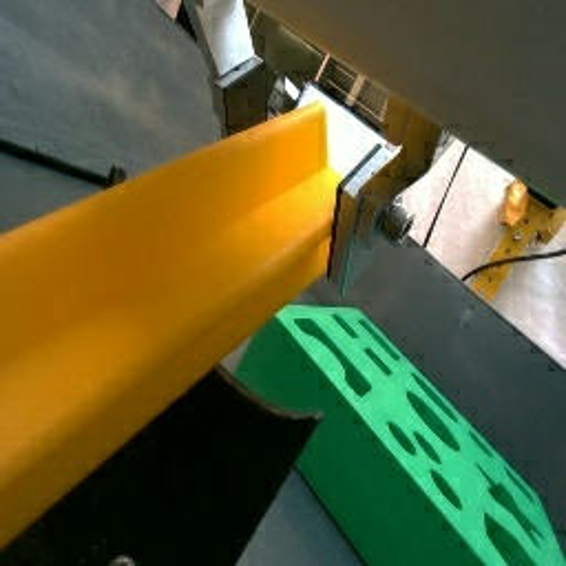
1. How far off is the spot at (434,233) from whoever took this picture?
0.606 m
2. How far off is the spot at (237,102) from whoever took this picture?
0.133 m
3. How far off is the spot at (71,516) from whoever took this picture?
0.115 m
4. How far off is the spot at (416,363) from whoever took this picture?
0.491 m
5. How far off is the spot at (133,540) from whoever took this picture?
0.123 m
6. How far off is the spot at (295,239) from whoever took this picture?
0.114 m
